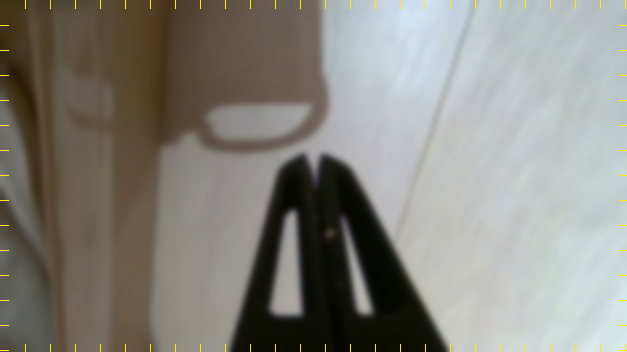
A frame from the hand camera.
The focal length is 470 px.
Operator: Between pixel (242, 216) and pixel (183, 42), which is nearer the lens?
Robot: pixel (183, 42)
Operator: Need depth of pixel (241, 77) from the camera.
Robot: 9.3 inches
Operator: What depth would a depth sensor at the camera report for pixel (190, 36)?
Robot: 8.9 inches
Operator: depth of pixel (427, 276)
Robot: 11.6 inches
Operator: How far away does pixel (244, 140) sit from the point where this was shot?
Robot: 9.9 inches
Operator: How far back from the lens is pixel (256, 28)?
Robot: 8.9 inches
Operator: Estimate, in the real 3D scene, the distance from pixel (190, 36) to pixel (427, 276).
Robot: 7.7 inches
